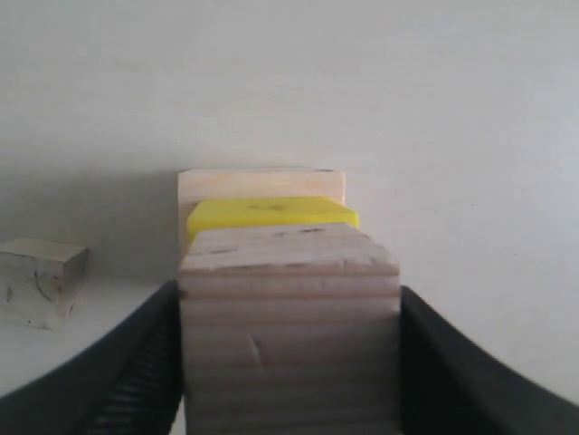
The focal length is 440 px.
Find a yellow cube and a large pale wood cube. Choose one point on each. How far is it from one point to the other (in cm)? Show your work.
Yellow cube: pixel (236, 212), depth ≈ 16.5 cm
Large pale wood cube: pixel (41, 272), depth ≈ 24.3 cm
Offset in the image plane ≈ 11.9 cm
Depth offset = 24.3 − 16.5 = 7.8 cm
Distance = √(offset in the image plane² + depth offset²) = √(11.9² + 7.8²) = 14.2 cm
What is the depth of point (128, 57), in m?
0.274
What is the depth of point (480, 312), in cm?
31.9
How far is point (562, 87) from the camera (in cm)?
30.9
